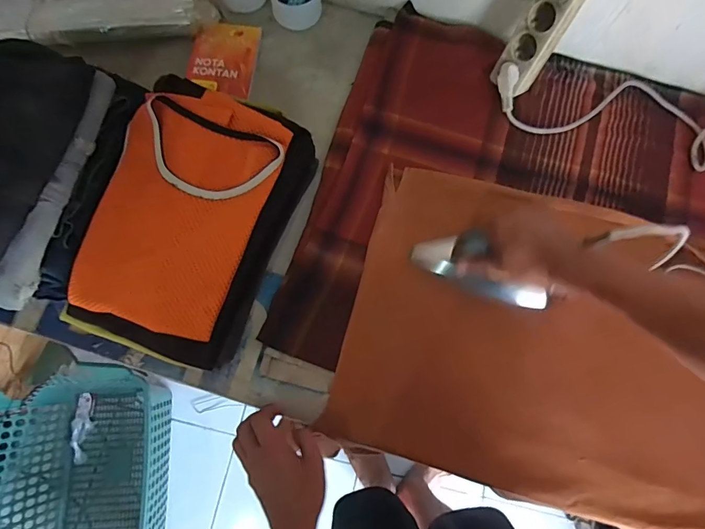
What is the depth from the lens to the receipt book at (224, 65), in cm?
68.8
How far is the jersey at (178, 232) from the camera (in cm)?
51.2
